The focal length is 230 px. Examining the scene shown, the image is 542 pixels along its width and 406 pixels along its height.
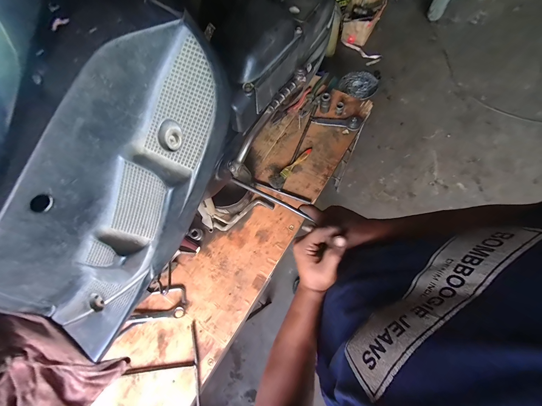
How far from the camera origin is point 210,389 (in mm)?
1104

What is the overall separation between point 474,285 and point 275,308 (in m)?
1.171

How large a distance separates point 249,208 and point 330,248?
1.176 ft

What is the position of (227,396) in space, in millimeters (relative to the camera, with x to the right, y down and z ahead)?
(-208, 927, 1103)

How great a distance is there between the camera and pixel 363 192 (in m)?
1.355

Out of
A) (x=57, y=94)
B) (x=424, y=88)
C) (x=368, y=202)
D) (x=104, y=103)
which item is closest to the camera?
(x=57, y=94)

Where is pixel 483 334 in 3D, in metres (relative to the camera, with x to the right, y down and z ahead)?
(0.149, 0.093, 0.163)

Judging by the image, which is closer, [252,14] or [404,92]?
[252,14]

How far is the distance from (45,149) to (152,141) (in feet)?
0.273

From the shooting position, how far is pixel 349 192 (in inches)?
53.03

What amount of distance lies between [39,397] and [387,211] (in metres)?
1.411

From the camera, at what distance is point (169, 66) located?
21.5 cm

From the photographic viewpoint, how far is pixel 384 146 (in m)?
1.430

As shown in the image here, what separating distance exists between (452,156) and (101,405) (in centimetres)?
185.8

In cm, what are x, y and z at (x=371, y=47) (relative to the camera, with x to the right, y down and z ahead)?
(73.4, -114.1, 169.0)

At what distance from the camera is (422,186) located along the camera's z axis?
4.355ft

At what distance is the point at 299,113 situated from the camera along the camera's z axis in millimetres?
717

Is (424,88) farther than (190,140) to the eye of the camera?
Yes

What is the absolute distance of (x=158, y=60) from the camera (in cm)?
20.8

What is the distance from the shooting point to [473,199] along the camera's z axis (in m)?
1.303

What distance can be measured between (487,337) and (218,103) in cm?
28.0

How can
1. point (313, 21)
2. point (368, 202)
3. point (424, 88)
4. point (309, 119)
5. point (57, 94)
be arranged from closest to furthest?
point (57, 94), point (313, 21), point (309, 119), point (368, 202), point (424, 88)

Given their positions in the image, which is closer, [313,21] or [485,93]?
[313,21]
